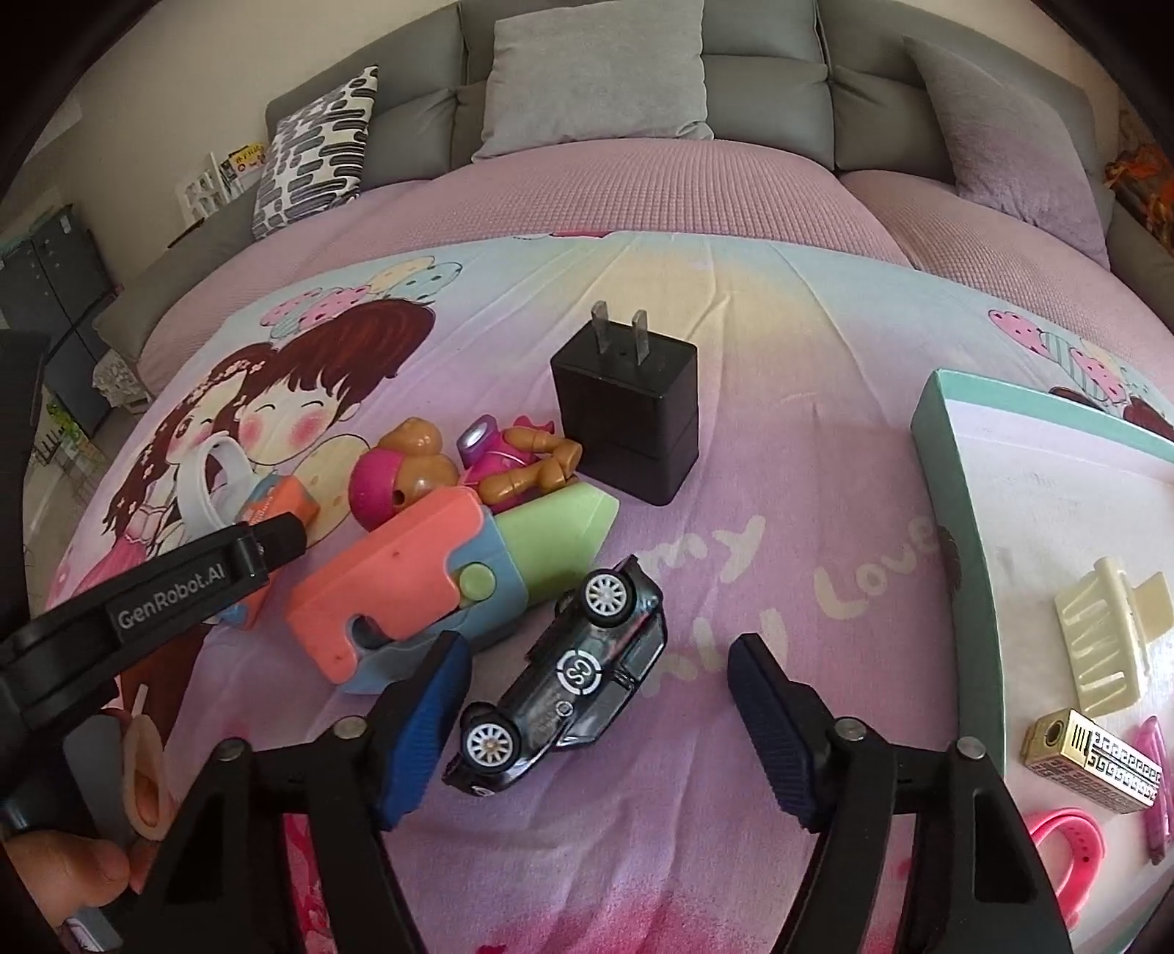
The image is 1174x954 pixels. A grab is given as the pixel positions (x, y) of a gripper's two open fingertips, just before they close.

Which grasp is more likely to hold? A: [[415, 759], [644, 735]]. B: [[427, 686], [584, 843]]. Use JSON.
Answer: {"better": "B", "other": "slips"}

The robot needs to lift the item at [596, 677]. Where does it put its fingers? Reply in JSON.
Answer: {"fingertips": [[445, 801], [679, 584]]}

